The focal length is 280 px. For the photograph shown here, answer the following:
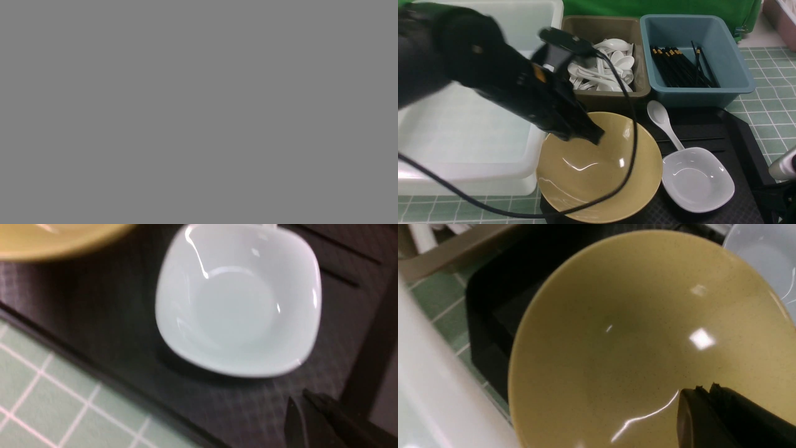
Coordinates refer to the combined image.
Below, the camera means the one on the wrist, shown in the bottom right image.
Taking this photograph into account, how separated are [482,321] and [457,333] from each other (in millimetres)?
26

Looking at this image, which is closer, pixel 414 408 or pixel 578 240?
pixel 414 408

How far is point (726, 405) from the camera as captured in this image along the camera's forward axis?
100 mm

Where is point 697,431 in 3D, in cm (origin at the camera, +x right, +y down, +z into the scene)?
(3.1, 2.8, 8.7)

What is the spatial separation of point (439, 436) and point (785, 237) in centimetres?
41.4

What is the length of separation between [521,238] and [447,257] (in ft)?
0.297

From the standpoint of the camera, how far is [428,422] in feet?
0.830

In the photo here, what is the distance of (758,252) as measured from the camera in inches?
12.64

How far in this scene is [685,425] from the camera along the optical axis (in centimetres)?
10.8

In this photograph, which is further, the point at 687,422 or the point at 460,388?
the point at 460,388

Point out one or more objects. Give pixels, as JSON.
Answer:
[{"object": "mustard-yellow bowl", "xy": [615, 333]}]

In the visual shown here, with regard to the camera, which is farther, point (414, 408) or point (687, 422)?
point (414, 408)

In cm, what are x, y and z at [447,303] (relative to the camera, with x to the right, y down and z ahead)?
(-14.8, -3.5, 27.8)

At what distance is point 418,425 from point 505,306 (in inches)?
5.25

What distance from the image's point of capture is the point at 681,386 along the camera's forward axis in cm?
23.0

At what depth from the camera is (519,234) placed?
288 mm

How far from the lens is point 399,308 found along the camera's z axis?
0.244 meters

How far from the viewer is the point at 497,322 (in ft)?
0.926
